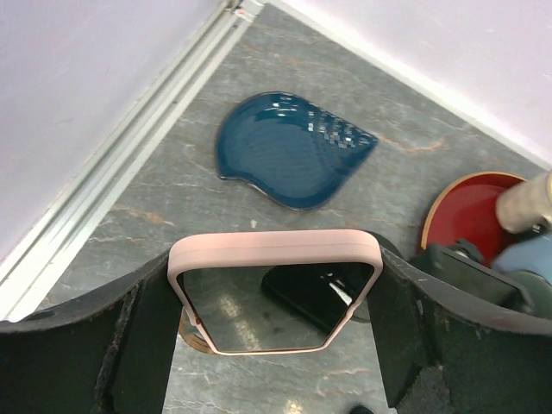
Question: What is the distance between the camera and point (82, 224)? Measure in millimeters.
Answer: roughly 377mm

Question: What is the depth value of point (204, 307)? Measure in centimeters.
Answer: roughly 14.3cm

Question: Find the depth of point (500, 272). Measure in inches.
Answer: roughly 16.6in

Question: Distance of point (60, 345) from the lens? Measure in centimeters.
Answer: roughly 5.9cm

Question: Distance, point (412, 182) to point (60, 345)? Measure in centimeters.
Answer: roughly 48.5cm

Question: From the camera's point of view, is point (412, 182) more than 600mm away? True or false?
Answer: false

